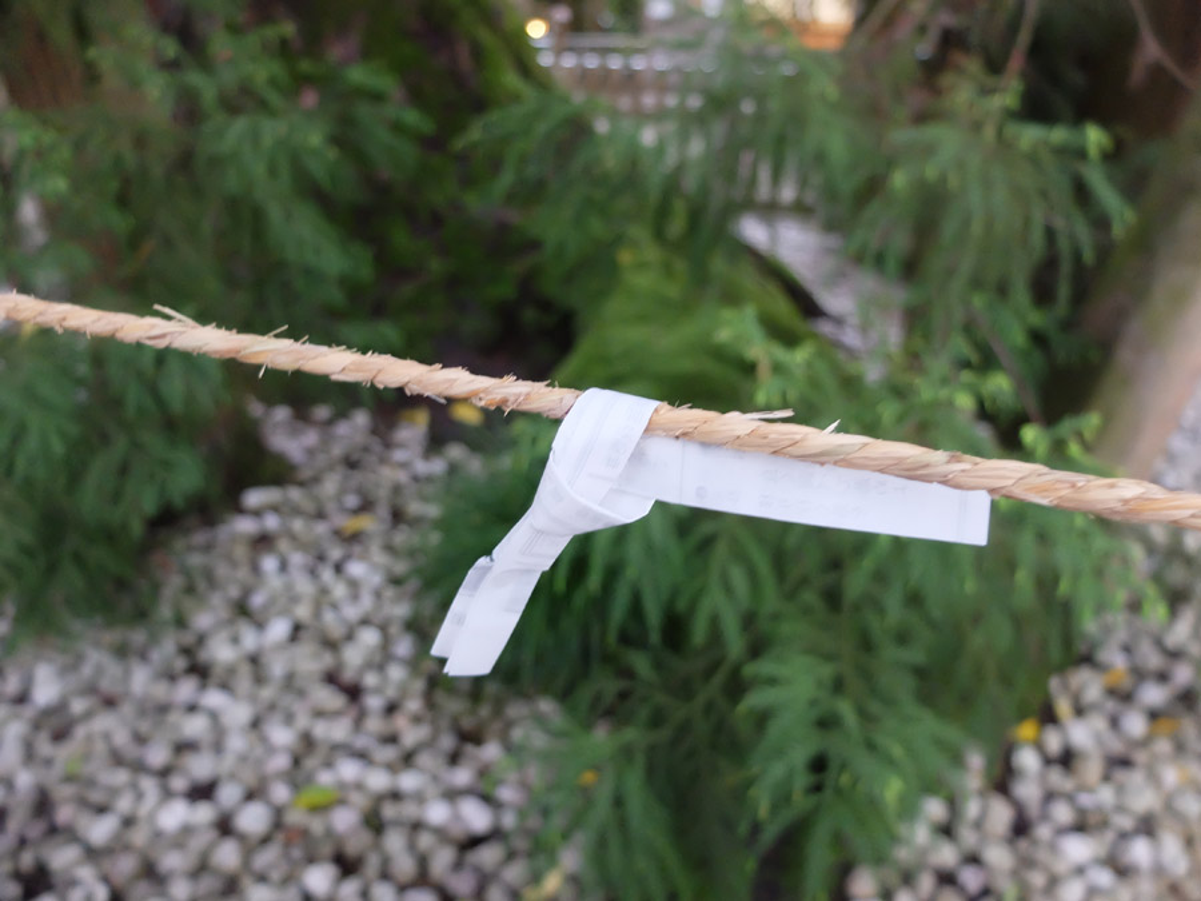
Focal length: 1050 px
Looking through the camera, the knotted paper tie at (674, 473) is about 8.9 inches away.
